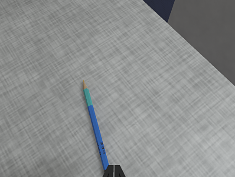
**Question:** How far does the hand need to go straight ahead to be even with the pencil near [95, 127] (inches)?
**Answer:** 2.7

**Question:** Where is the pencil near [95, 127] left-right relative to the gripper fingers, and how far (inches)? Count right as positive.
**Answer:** -0.9

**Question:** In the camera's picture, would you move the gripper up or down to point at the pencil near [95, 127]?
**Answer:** up

